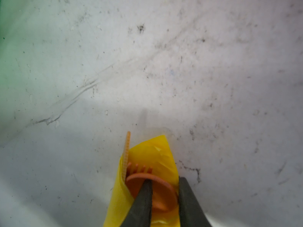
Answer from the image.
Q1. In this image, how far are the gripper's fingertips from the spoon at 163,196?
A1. roughly 0.8 centimeters

